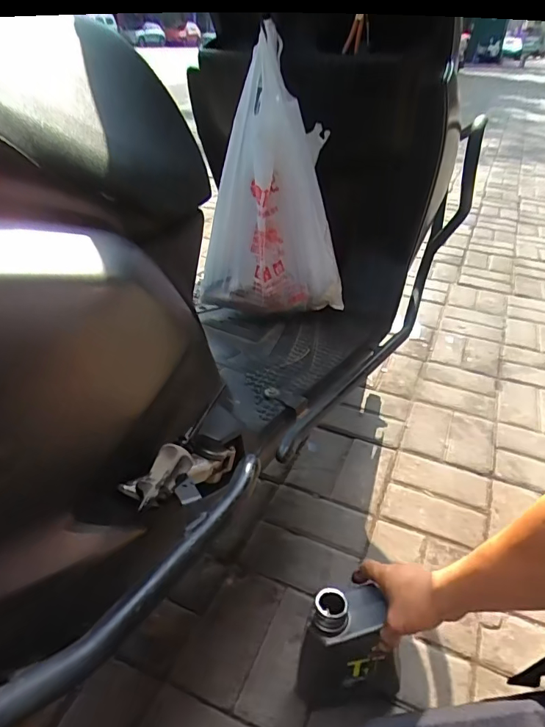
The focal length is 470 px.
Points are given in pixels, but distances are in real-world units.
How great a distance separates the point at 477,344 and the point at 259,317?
0.99 meters

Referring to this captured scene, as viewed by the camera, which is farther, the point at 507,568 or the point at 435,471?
the point at 435,471

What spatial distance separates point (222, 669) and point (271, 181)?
2.420ft

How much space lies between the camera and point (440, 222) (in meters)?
1.07

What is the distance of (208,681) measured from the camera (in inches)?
26.66

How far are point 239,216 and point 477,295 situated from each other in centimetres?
148.6

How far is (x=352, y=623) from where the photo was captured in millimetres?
574

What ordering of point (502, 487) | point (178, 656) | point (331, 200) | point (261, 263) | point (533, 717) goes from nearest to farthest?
point (533, 717) < point (178, 656) < point (261, 263) < point (331, 200) < point (502, 487)

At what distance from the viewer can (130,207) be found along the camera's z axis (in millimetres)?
358

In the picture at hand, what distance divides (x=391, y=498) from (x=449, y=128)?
0.74 meters

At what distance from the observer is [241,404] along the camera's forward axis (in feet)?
2.11

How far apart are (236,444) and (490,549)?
272 mm

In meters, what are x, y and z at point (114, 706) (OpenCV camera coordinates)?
(-0.215, 0.466, 0.645)

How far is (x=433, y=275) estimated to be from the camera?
2.15m

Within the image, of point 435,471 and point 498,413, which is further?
point 498,413

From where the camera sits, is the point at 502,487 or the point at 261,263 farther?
the point at 502,487

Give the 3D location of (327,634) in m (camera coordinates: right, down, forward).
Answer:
(0.066, 0.325, 0.570)

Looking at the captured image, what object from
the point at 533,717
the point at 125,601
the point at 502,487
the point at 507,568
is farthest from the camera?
the point at 502,487

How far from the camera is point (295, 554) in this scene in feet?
2.82

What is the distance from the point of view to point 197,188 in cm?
52.1

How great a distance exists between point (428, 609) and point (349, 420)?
2.214 ft

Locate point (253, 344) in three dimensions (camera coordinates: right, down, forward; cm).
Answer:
(-3.4, -3.4, 82.1)

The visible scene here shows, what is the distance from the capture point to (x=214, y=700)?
0.66 meters
